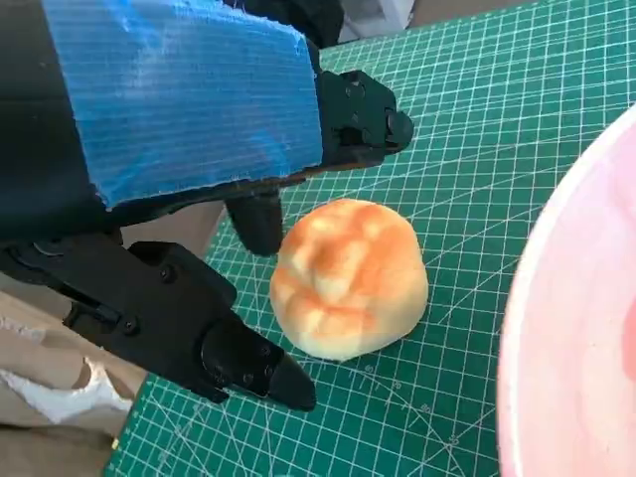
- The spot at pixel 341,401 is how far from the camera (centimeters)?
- 18 centimeters.
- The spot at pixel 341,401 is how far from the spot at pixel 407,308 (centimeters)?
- 6 centimeters.
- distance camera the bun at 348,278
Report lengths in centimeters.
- 16 centimeters.
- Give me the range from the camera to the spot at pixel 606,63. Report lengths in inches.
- 8 inches.
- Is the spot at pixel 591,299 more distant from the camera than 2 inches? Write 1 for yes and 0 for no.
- 1
